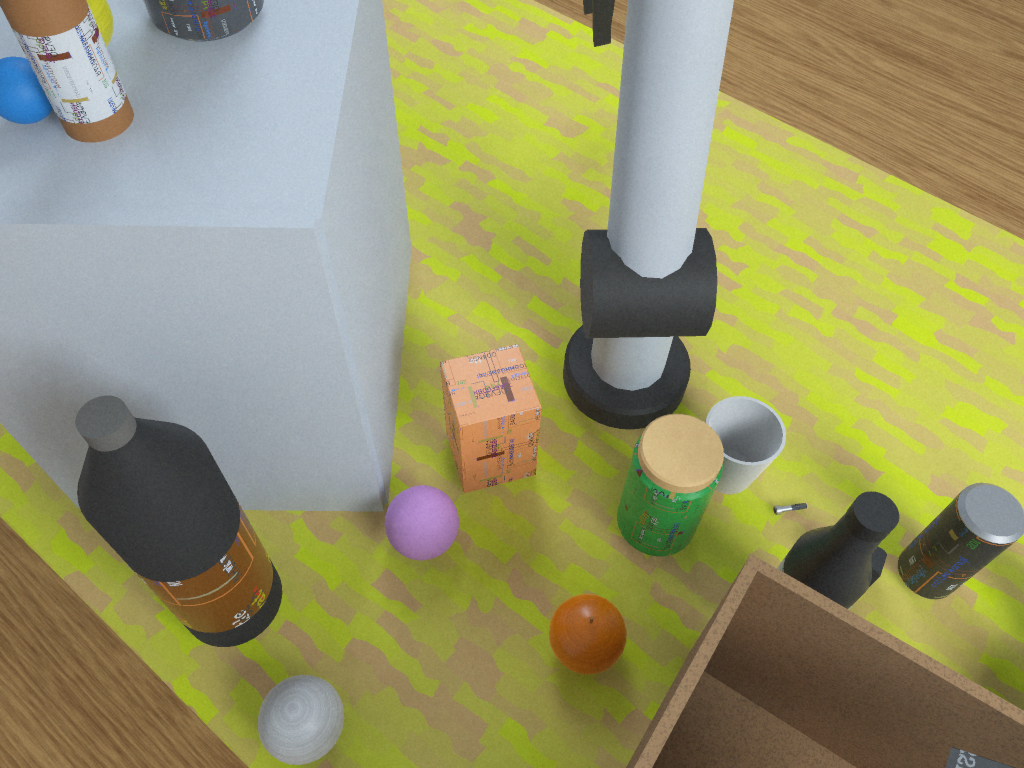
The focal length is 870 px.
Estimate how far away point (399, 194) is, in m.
0.890
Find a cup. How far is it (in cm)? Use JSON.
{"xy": [745, 440], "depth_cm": 84.9}
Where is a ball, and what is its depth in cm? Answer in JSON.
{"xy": [421, 522], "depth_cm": 75.4}
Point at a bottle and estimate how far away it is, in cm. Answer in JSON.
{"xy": [175, 522], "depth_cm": 56.7}
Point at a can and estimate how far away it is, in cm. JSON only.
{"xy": [961, 540], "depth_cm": 70.0}
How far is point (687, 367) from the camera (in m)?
0.883
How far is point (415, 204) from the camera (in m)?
1.052
